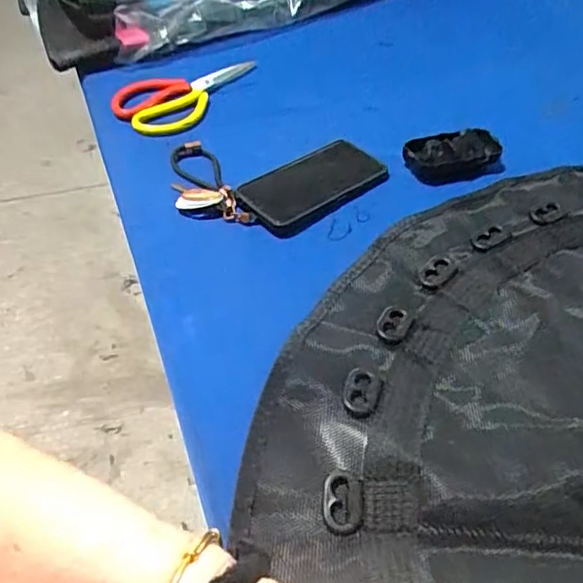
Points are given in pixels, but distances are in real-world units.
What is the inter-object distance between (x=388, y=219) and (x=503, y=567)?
0.349 m

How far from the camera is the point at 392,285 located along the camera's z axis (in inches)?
21.40

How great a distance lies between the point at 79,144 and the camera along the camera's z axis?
1.979 meters

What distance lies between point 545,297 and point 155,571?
0.403 metres

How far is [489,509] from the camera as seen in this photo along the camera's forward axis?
1.300ft

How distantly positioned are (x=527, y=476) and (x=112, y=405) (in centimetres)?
104.5

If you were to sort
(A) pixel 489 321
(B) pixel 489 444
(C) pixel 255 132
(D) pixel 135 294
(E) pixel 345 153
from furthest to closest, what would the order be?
(D) pixel 135 294 > (C) pixel 255 132 > (E) pixel 345 153 > (A) pixel 489 321 > (B) pixel 489 444

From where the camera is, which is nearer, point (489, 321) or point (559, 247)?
point (489, 321)

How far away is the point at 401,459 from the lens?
0.410 meters

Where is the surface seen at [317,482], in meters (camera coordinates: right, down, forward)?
(0.018, 0.132, 0.404)

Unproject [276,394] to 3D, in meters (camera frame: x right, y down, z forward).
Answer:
(-0.011, 0.076, 0.434)

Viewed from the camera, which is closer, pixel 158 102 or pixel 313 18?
pixel 158 102

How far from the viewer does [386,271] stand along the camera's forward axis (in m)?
0.555

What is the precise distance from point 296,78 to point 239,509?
1.870ft

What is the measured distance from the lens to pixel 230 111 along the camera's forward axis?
0.734m

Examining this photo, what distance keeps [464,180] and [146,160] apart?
0.363m

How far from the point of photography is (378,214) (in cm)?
61.8

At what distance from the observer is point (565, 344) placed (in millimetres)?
492

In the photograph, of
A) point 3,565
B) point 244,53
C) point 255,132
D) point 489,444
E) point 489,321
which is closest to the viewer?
point 3,565

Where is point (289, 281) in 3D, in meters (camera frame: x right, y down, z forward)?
(-0.002, -0.010, 0.579)

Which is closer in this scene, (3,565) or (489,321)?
(3,565)

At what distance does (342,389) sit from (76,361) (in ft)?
3.437

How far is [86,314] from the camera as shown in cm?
149.2
